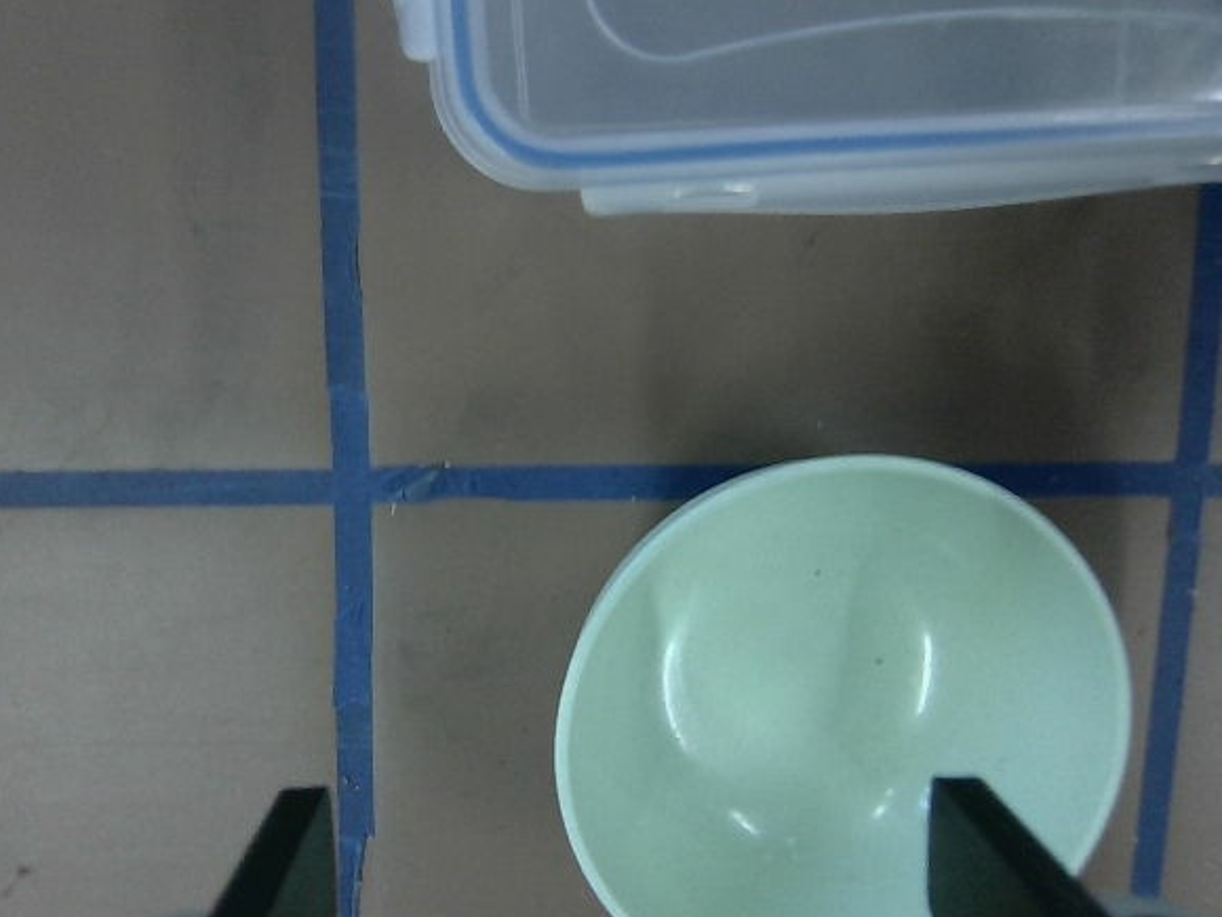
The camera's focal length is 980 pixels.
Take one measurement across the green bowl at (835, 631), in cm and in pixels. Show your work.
Physical size ~ 13.3 cm
Edges: (561, 706), (1130, 706)
Size in pixels = 1130 - 561 = 569 px
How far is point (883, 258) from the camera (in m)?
0.265
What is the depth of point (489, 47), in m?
0.178
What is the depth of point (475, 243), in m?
0.257
